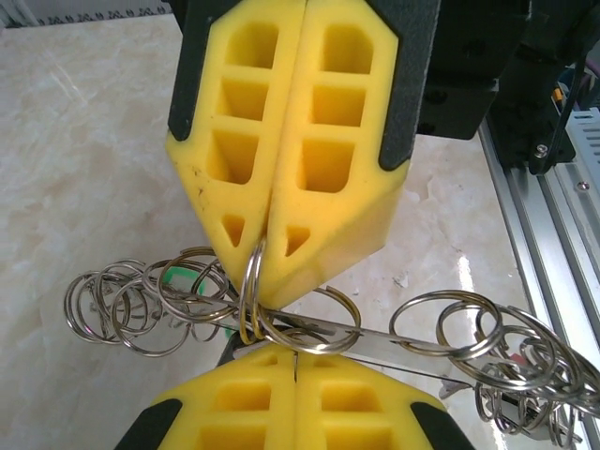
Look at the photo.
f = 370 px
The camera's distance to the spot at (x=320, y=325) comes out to 9.3 centimetres.
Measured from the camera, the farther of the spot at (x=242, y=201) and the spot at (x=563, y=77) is the spot at (x=563, y=77).
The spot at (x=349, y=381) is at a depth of 7.2 centimetres.
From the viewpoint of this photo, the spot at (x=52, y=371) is 32.2 centimetres away.
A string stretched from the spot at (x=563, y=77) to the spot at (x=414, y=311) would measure 31.7 centimetres.
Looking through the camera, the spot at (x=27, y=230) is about 40.3 centimetres away.
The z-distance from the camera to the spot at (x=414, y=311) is 31.4 centimetres.
